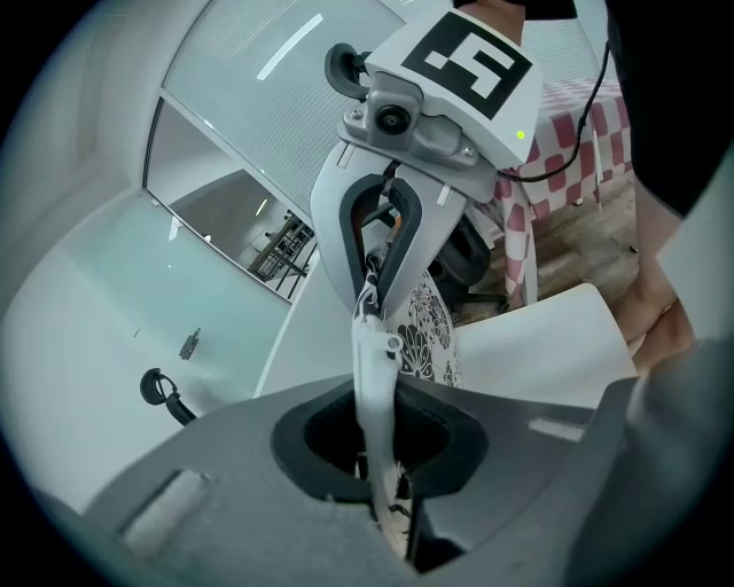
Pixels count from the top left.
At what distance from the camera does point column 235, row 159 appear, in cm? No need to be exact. 72cm.
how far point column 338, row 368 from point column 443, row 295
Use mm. 495mm.
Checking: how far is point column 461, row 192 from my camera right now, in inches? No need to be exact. 4in.
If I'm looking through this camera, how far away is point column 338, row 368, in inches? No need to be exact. 6in.
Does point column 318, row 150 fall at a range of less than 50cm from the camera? No.
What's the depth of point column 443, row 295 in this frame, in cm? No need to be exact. 56cm.
